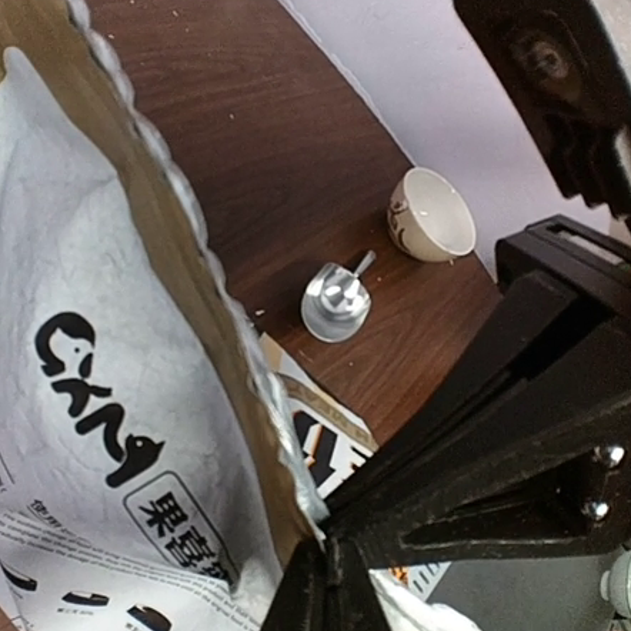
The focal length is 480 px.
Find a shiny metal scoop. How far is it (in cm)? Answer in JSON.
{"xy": [334, 299], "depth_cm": 43.3}
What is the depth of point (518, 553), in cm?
10.2
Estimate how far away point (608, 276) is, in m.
0.101
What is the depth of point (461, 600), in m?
0.419
